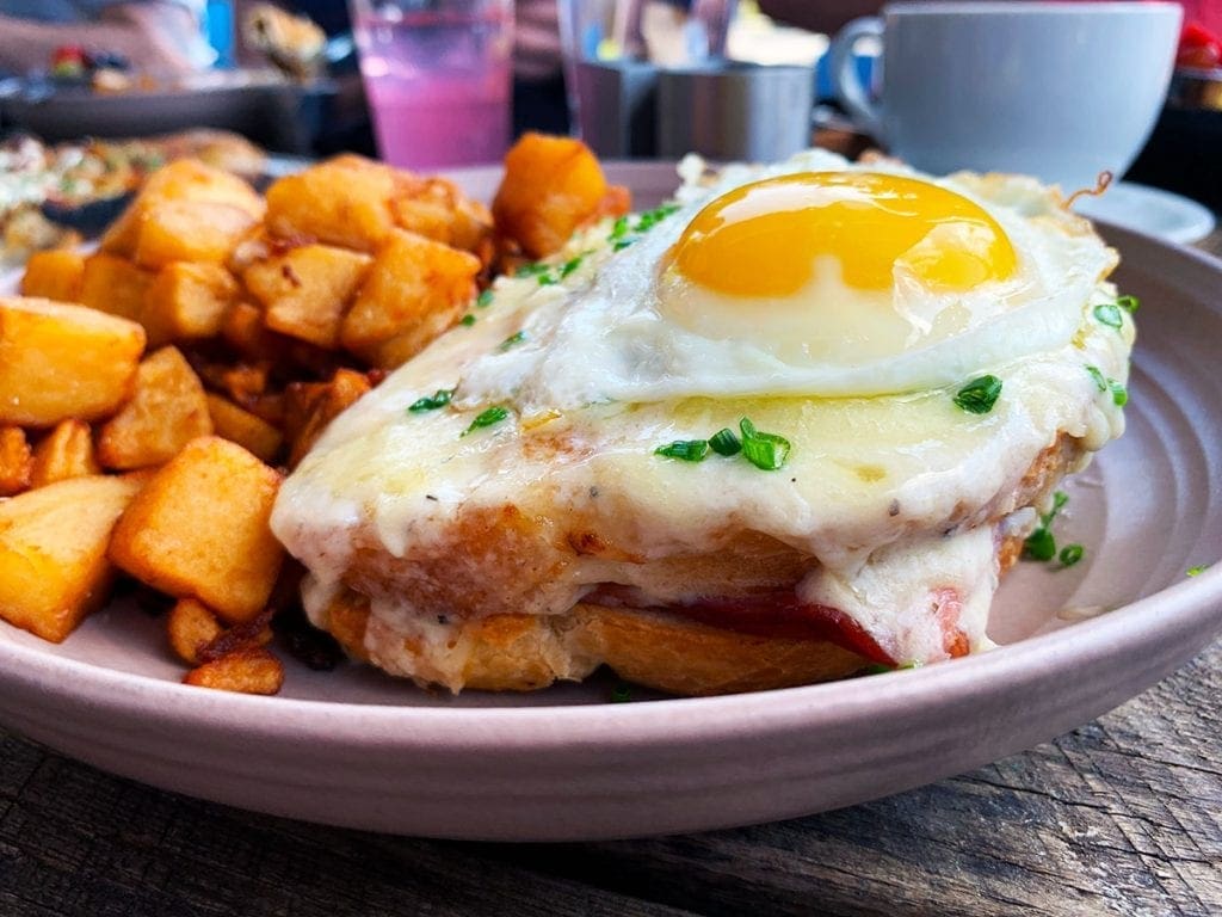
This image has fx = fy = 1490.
Report the longest visible dimension of the fried egg.
1) 5 centimeters
2) 10 centimeters
2) 10 centimeters
Let me know the length of the runny yolk at (843, 232).
1) 7 centimeters
2) 5 centimeters
3) 3 centimeters
2) 5 centimeters
width of the crispy potato at (205, 529)?
1) 6 centimeters
2) 3 centimeters
2) 3 centimeters
In this picture, how far from the camera is the croque madame sandwich?
1) 19 centimeters
2) 35 centimeters
3) 11 centimeters
1) 19 centimeters
